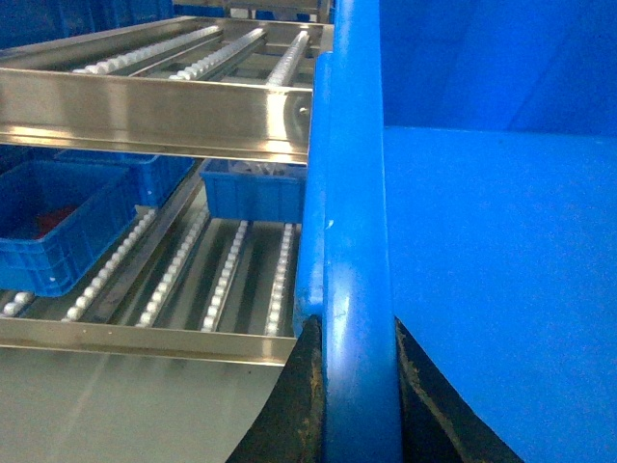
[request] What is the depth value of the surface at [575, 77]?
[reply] 267 millimeters.
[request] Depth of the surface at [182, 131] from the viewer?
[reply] 523 millimeters.
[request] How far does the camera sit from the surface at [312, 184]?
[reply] 103 millimeters.
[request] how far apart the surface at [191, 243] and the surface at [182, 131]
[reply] 645 millimeters.
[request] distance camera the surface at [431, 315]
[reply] 245 millimeters.
